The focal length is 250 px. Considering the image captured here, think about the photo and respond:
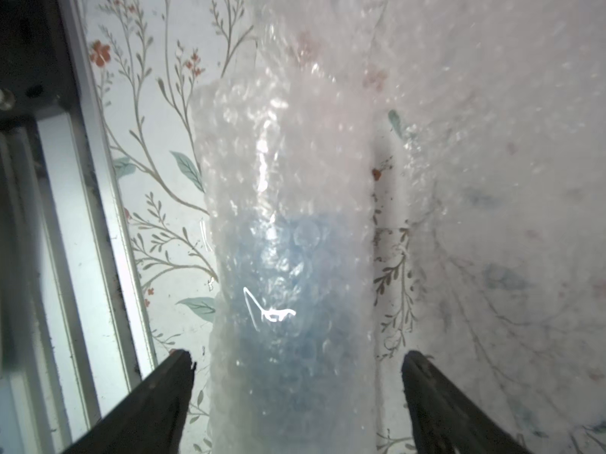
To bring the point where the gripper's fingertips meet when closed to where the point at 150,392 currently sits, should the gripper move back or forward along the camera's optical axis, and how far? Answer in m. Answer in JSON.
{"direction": "back", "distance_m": 0.024}

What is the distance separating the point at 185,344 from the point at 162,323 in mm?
19

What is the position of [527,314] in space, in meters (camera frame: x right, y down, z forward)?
(0.133, 0.048, 0.154)

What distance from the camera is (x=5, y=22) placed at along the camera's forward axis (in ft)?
0.49

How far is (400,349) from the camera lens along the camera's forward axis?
15.4 cm

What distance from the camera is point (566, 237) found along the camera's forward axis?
0.15 meters

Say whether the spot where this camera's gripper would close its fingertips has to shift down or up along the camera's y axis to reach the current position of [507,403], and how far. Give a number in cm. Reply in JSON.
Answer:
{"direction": "down", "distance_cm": 4.8}

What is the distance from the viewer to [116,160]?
15.7cm

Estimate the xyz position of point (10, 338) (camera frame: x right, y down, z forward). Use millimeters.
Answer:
(-180, 64, 152)

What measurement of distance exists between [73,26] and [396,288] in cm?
25.6

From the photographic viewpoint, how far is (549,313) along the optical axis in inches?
6.07

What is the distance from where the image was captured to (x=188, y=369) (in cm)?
9.5

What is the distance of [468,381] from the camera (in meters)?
0.15

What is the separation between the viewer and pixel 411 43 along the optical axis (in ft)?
0.51

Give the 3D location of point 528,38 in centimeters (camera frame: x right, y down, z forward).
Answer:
(13.7, -10.7, 15.6)

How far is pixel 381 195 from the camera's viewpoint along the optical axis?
0.510 ft

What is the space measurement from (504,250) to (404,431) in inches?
4.58

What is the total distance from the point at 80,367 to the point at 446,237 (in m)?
0.24

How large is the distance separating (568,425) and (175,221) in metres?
0.26

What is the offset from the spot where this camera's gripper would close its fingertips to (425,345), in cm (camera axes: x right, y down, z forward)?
(7.5, 1.7, 5.8)

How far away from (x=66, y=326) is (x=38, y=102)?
129mm

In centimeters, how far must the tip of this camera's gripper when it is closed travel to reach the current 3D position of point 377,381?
8.3
